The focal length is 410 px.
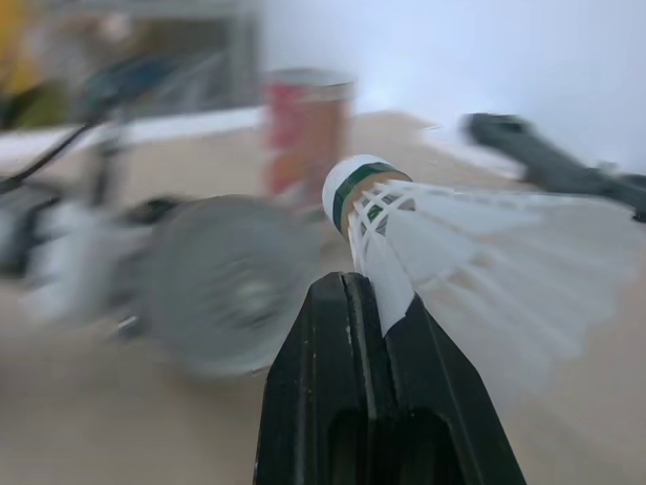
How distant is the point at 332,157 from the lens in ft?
1.108

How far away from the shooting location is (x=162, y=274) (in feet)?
0.485

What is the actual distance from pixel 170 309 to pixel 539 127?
0.614 meters

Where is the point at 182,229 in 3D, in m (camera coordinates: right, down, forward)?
(-0.051, -0.005, 0.149)

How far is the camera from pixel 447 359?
0.206ft

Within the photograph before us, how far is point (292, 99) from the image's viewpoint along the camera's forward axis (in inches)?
12.02

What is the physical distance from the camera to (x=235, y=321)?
0.529ft

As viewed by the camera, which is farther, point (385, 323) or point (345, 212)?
point (345, 212)

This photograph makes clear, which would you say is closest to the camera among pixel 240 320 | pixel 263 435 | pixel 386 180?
pixel 263 435

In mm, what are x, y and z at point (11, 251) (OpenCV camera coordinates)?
(-149, 4, 193)

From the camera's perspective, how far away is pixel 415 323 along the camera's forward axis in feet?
0.221

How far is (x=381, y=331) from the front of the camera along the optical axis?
67 millimetres

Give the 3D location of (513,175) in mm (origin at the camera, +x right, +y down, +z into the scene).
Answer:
(261, -91, 563)

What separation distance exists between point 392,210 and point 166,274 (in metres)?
0.089

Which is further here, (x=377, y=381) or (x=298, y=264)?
(x=298, y=264)

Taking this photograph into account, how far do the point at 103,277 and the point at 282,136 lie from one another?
0.614 ft

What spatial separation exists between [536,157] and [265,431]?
0.571 meters

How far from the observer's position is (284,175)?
0.336 m

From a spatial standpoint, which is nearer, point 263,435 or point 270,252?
point 263,435

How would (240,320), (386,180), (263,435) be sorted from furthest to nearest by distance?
1. (240,320)
2. (386,180)
3. (263,435)

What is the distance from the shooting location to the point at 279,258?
0.164 m

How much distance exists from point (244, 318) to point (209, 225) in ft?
0.128
